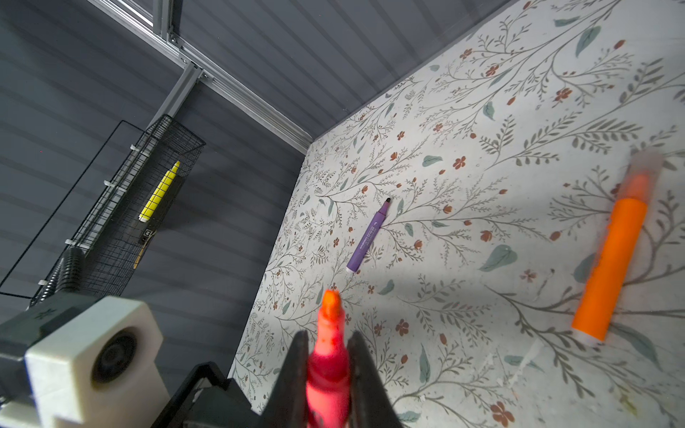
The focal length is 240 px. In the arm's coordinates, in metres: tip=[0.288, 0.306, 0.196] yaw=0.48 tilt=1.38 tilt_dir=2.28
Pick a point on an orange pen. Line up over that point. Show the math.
Orange pen: at (607, 277)
Spot straight below the gripper: (515, 404)
Error right in the picture ~ 0.093 m
Error up in the picture ~ 0.050 m
Picture right, in the arm's axes = (cos(yaw), sin(yaw)) = (cos(0.48), sin(0.48)) = (0.887, 0.462)
Picture up, in the arm's axes = (-sin(yaw), cos(yaw)) = (-0.462, 0.887)
Move = error right * picture right + error up * picture up = 0.093 * (0.887, 0.462) + 0.050 * (-0.462, 0.887) = (0.059, 0.087) m
Target = tip + move = (0.288, 0.306) + (0.059, 0.087) = (0.347, 0.393) m
Distance to move = sqrt(0.059**2 + 0.087**2) = 0.105 m
Already lined up (within 0.02 m)? 0.105 >= 0.02, so no
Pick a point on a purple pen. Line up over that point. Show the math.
Purple pen: at (355, 262)
Spot straight below the gripper: (515, 404)
Error right in the picture ~ -0.127 m
Error up in the picture ~ 0.178 m
Picture right, in the arm's axes = (cos(yaw), sin(yaw)) = (cos(0.48), sin(0.48)) = (0.887, 0.462)
Picture up, in the arm's axes = (-sin(yaw), cos(yaw)) = (-0.462, 0.887)
Move = error right * picture right + error up * picture up = -0.127 * (0.887, 0.462) + 0.178 * (-0.462, 0.887) = (-0.195, 0.099) m
Target = tip + move = (0.288, 0.306) + (-0.195, 0.099) = (0.093, 0.405) m
Distance to move = sqrt((-0.195)**2 + 0.099**2) = 0.219 m
Already lined up (within 0.02 m)? 0.219 >= 0.02, so no
